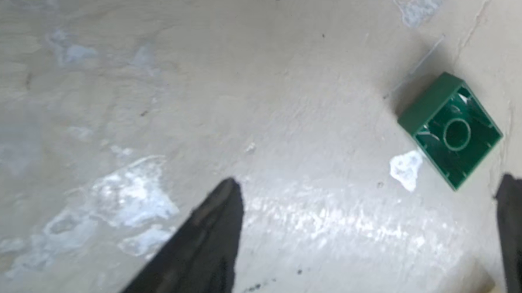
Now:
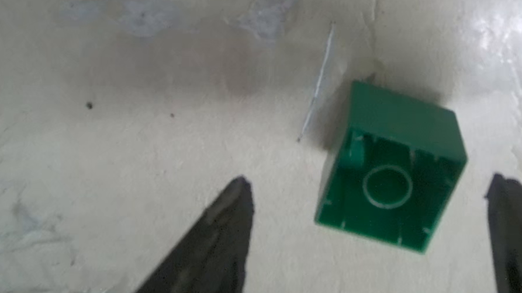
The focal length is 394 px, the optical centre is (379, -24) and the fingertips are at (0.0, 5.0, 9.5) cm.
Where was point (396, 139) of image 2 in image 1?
[476, 105]
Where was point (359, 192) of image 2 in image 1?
[441, 131]
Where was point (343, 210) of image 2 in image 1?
[423, 139]
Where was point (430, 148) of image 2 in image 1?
[489, 118]
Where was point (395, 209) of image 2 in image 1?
[454, 152]
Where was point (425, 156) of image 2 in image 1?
[484, 122]
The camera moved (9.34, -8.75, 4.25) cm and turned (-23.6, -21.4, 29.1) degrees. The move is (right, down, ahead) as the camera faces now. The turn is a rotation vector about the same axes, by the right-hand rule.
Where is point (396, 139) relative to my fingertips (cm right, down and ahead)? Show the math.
Same point in image 1: (476, 105)
Lens distortion: small
With the camera's turn undone = (476, 105) rotated by (23.6, 21.4, -29.1) degrees = (668, -165)
Shift in y = -165 - 139 = -304 px
Pixels from centre = -165 - (-24) = -141 px
Depth = (focal length * move down - pixels from centre * move ahead) / shift = (394 * (-8.75) - (-141) * 4.25) / (-304) = (-3447.5 - (-599.25)) / (-304) = -2848.25 / (-304) = 9.4 cm
Right of the camera: about 0.4 cm
Down from the camera: about 3.6 cm
From the fingertips = (right, down, depth) - fingertips = (0.4, 3.6, 9.4) - (0.0, 5.0, 9.5) = (0.4, -1.4, -0.1) cm
Between the fingers? maybe
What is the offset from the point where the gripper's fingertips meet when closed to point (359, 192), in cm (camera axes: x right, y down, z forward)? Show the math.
Same point in image 1: (441, 131)
Lens distortion: small
With the camera's turn undone = (441, 131) rotated by (23.6, 21.4, -29.1) degrees = (633, -117)
Shift in y = -117 - 192 = -309 px
Pixels from centre = -117 - (-24) = -93 px
Depth = (focal length * move down - pixels from centre * move ahead) / shift = (394 * (-8.75) - (-93) * 4.25) / (-309) = (-3447.5 - (-395.25)) / (-309) = -3052.25 / (-309) = 9.9 cm
Right of the camera: about -0.5 cm
Down from the camera: about 5.1 cm
From the fingertips = (right, down, depth) - fingertips = (-0.5, 5.1, 9.9) - (0.0, 5.0, 9.5) = (-0.5, 0.1, 0.4) cm
Between the fingers? yes
